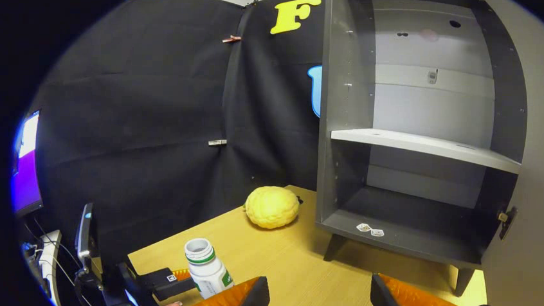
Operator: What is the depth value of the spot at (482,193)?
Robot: 30.9cm
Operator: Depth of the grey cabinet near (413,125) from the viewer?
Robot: 44.0cm
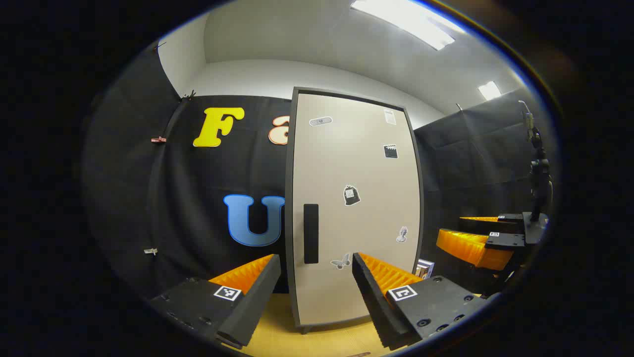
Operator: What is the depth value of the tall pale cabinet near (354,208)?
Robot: 35.3cm
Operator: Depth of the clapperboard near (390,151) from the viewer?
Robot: 39.1cm
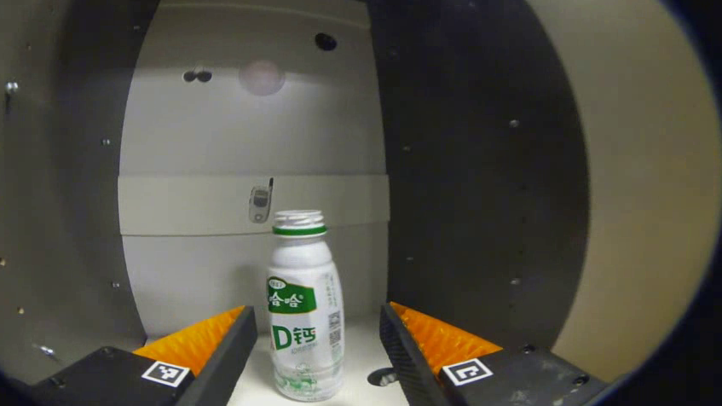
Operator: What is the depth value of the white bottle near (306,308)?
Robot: 17.9cm
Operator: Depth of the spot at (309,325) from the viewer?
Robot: 18.0cm
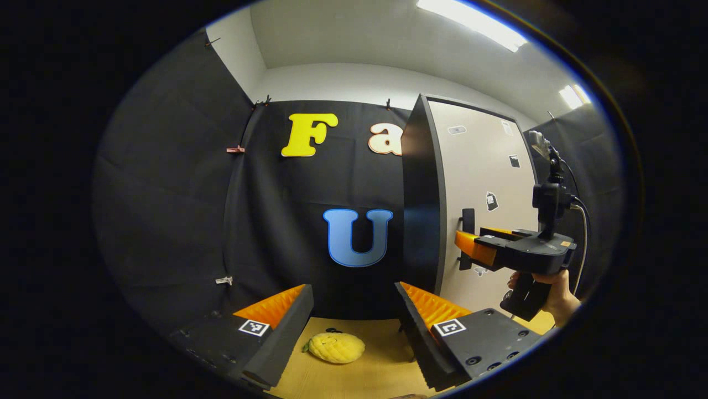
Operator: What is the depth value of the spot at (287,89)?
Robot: 97.1cm
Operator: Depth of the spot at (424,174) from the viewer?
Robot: 44.5cm
